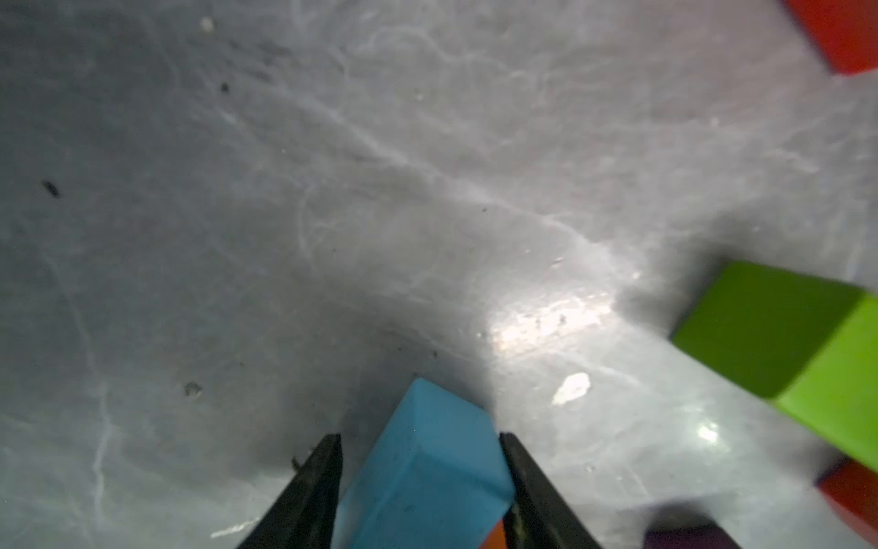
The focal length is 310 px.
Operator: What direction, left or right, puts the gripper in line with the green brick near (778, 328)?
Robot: right
